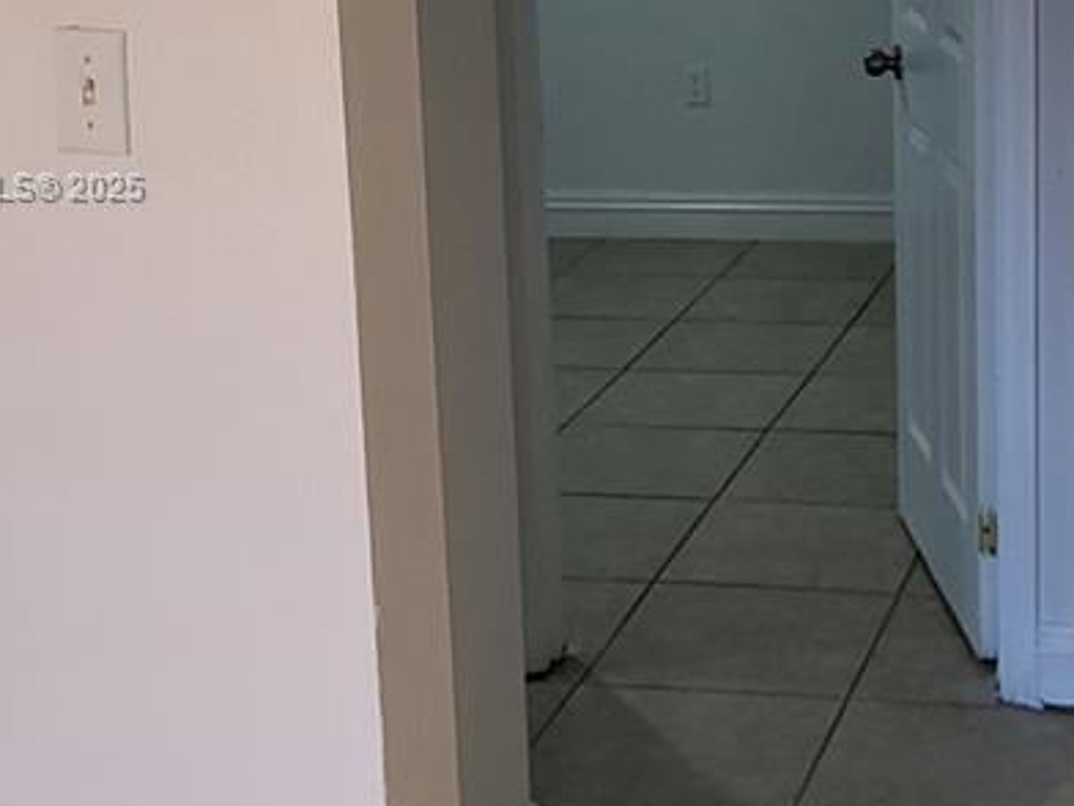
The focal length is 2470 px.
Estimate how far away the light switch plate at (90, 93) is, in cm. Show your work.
Endpoints: (93, 26), (96, 160)
Physical span ≈ 12.1 cm
Span in the image = √((96 − 93)² + (160 − 26)²) = 134 px
Depth = focal length × physical span ÷ span in the image = 2470 × 12.1 ÷ 134 = 223.0 cm
